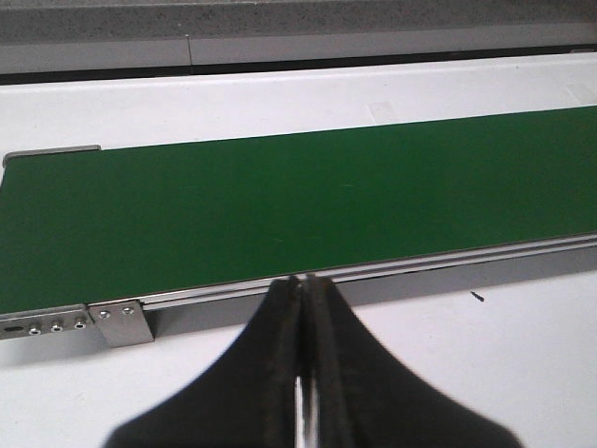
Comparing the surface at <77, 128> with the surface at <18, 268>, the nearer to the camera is the surface at <18, 268>.
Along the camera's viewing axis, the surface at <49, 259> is thirty-four centimetres out.
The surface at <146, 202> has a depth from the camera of thirty-eight centimetres.
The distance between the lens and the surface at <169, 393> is thirty-six centimetres.
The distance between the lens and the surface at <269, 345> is eight centimetres.
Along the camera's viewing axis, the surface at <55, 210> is thirty-seven centimetres out.
